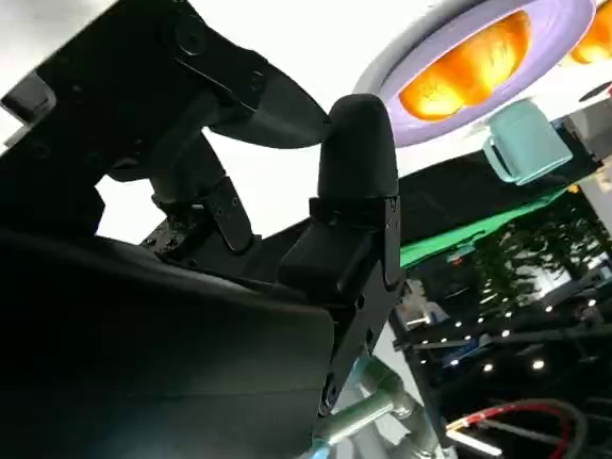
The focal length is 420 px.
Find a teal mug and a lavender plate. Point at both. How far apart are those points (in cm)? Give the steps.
Teal mug: pixel (523, 138), depth ~ 53.3 cm
Lavender plate: pixel (571, 12), depth ~ 32.0 cm
Difference across the image ~ 8.4 cm
Depth difference = 53.3 - 32.0 = 21.3 cm
Straight-line distance = sqrt(difference across the image**2 + depth difference**2) = sqrt(8.4**2 + 21.3**2) = 22.9 cm
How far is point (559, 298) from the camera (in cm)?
444.6
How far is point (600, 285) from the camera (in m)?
4.21
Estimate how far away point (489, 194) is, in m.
1.01
